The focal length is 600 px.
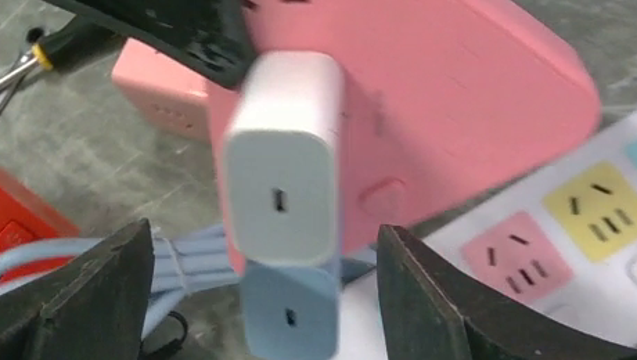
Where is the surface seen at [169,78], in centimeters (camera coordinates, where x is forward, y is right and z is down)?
(27.7, -7.0, -4.8)

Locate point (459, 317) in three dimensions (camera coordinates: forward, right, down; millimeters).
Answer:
(88, 20, 20)

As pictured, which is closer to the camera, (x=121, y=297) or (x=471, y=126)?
(x=121, y=297)

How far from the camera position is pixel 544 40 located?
0.172m

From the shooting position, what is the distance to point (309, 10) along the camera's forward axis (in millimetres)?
161

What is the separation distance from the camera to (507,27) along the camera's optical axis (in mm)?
163

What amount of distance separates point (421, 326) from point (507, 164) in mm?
101

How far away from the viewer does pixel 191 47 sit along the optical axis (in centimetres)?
16.1

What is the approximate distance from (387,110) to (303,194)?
0.047 meters

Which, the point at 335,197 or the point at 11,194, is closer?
the point at 335,197

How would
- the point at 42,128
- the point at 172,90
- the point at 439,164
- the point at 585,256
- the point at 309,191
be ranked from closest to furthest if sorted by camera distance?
1. the point at 309,191
2. the point at 439,164
3. the point at 585,256
4. the point at 172,90
5. the point at 42,128

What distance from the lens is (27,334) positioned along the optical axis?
80 millimetres

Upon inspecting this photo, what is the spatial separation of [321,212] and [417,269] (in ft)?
0.136

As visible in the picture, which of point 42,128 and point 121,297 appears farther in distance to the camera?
point 42,128

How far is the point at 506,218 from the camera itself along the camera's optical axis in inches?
10.31

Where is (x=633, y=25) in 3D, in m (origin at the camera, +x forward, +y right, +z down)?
(0.318, 0.164, -0.081)

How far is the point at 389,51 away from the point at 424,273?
0.079 meters

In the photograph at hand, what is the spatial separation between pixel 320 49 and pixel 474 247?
0.130 m

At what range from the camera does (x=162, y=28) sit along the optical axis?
15.8 centimetres

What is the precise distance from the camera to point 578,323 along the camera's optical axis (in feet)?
0.797

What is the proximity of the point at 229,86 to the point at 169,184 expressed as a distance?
16.7 centimetres

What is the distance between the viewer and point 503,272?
25.4 cm

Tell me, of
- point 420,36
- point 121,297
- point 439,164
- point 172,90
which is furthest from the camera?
point 172,90
